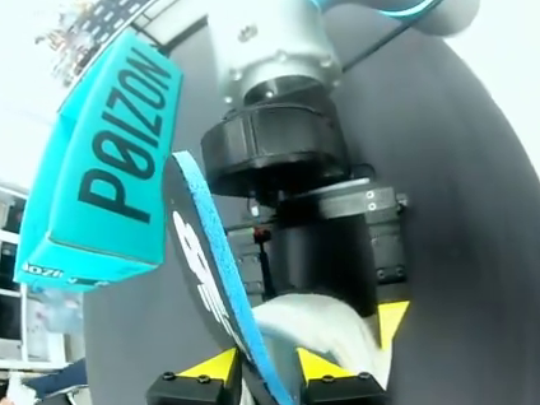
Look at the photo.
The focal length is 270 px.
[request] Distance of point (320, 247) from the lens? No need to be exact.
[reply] 201 millimeters
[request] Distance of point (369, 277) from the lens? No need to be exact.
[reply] 176 millimeters
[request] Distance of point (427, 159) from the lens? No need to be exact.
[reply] 207 millimeters
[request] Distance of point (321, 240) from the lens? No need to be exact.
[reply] 202 millimeters
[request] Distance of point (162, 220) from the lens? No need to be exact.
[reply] 334 millimeters
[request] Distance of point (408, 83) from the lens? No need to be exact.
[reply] 242 millimeters
